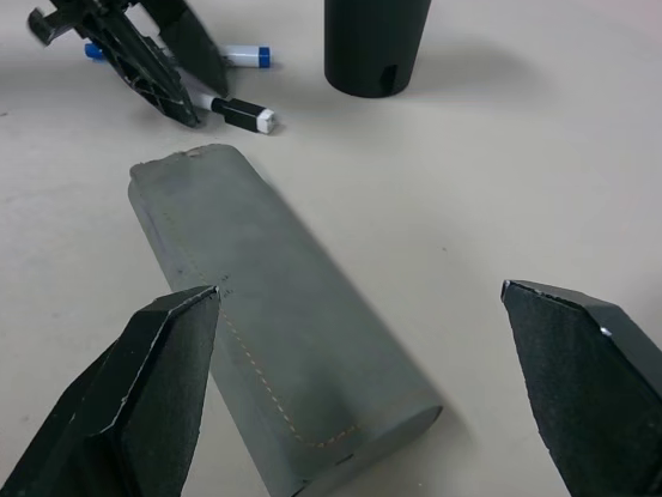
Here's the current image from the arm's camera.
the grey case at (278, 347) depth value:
0.139 m
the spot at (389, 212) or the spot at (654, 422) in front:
the spot at (654, 422)
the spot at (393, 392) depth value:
0.131 m
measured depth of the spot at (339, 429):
0.122 m
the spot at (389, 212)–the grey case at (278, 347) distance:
0.101 m
